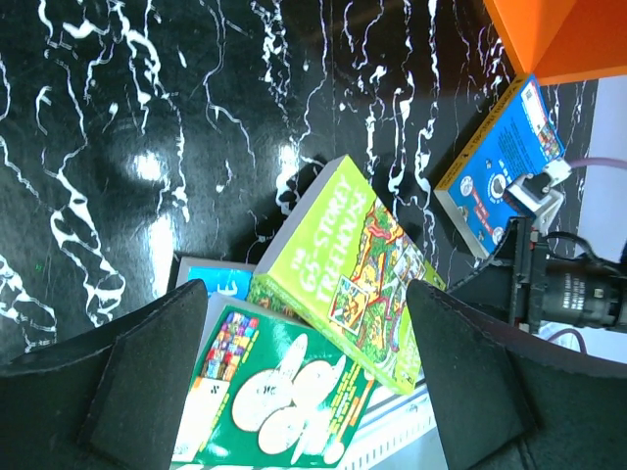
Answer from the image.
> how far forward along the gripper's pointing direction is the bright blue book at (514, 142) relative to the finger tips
Still 0.316 meters.
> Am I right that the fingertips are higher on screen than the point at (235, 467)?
Yes.
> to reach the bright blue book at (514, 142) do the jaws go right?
Yes.
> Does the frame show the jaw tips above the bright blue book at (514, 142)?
No.
